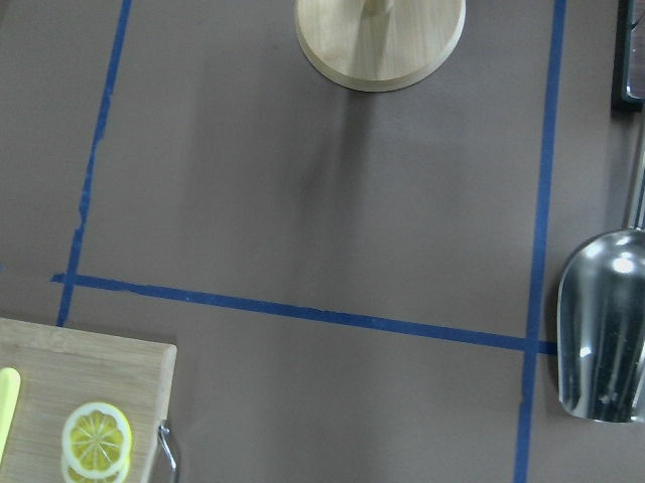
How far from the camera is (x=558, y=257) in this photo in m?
0.38

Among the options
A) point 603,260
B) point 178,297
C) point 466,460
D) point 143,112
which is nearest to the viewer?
point 603,260

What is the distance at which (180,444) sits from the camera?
0.39 m

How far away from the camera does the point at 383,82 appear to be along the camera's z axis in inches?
16.04

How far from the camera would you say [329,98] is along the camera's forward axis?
41.9 cm

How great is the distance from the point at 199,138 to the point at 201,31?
10.6 centimetres

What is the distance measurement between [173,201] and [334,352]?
197 millimetres

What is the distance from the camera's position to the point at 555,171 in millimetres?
389

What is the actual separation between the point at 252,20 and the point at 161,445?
1.269ft

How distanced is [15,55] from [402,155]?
0.40 metres

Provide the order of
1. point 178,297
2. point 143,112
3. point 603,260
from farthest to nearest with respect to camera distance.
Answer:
point 143,112 > point 178,297 > point 603,260

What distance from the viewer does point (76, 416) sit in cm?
38.3

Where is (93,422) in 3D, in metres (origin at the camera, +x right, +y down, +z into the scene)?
(-0.189, 0.149, 0.381)

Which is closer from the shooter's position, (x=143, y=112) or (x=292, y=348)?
(x=292, y=348)

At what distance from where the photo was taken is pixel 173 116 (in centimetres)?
43.4

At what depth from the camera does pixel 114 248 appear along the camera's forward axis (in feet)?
1.39

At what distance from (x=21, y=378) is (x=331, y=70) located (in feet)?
1.24

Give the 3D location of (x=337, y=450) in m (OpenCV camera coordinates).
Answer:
(0.011, 0.172, 0.379)

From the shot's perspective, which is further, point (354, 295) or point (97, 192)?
point (97, 192)

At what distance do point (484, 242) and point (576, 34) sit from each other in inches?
7.87

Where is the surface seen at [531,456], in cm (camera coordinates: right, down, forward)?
(16.2, 16.9, 36.3)

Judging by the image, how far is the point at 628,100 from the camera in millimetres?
382

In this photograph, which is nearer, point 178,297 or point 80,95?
point 178,297
